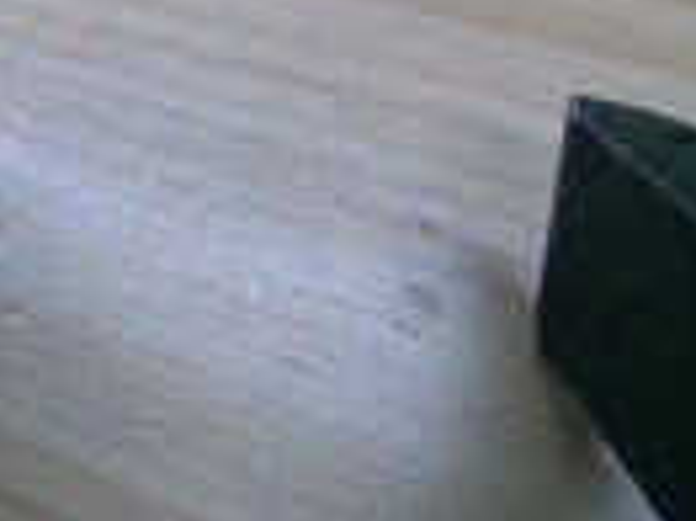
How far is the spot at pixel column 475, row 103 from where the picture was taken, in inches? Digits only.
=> 4.8
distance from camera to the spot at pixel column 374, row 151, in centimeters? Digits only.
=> 11.7
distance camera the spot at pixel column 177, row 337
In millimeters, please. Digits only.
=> 106
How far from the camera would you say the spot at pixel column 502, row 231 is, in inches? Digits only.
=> 4.6
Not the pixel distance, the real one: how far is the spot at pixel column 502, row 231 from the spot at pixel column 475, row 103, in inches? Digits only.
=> 0.6
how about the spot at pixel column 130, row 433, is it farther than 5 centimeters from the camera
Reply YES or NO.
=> YES.
